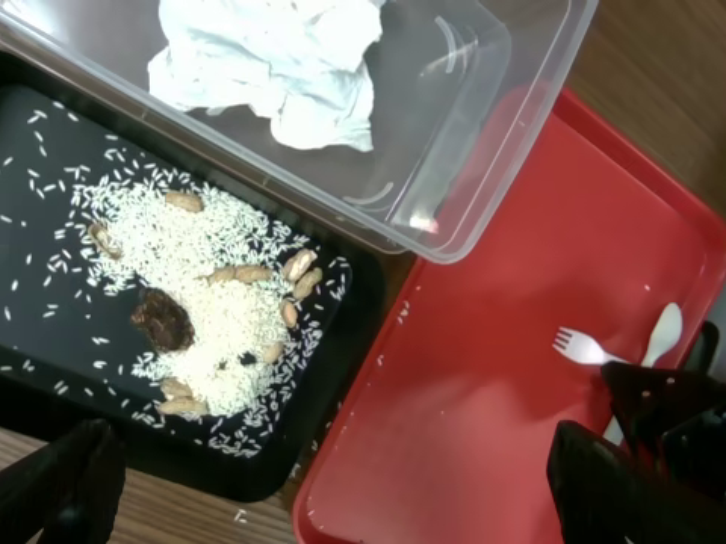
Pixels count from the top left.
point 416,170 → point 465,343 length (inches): 5.8
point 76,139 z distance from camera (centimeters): 28.3
